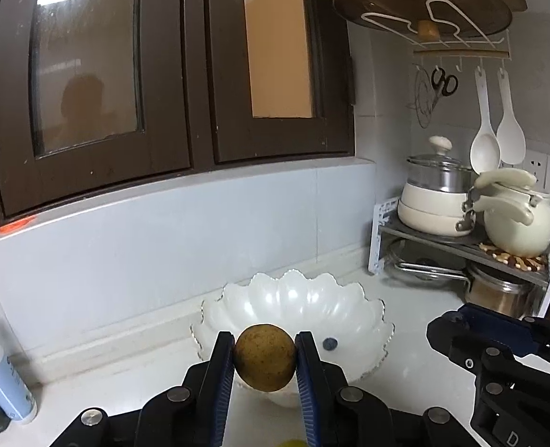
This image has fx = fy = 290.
From the lens, the point at 353,306 is about 45.3 cm away.
The distance from the camera to the point at 186,20 is 40.8 cm.
The estimated depth of the point at 446,266 from the camera is 59.6 cm.
From where the picture was taken, the point at 352,434 is about 5.9 cm away.
Straight-line distance, the point at 268,68 to the point at 186,20: 19.3 cm.
Relative to the point at 265,438, the point at 306,314 is further back by 21.7 cm.
